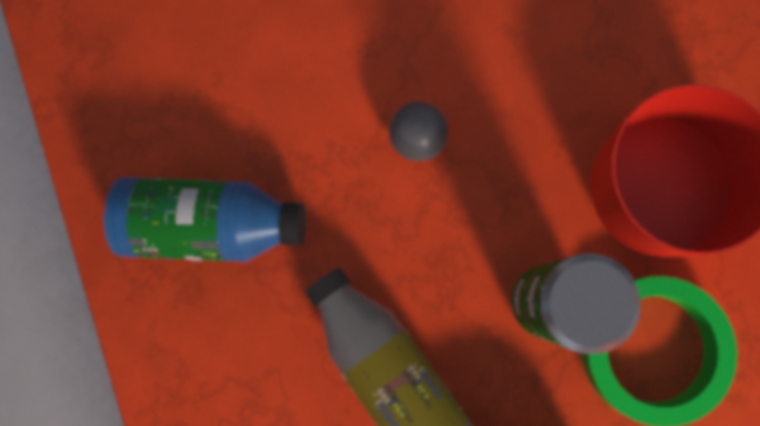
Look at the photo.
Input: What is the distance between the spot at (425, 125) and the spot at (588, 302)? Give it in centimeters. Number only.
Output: 17.4
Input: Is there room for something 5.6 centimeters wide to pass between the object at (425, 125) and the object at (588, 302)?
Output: Yes.
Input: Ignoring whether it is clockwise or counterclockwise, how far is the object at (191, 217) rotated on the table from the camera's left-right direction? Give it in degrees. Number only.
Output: 3
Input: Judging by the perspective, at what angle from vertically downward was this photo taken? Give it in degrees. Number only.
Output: 8
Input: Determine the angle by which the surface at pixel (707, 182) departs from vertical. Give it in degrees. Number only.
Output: 90
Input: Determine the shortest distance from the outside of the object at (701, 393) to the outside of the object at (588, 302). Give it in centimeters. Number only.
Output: 0.4
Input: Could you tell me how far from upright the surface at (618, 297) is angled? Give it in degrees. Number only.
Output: 90
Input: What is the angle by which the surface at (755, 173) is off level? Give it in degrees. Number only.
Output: 88
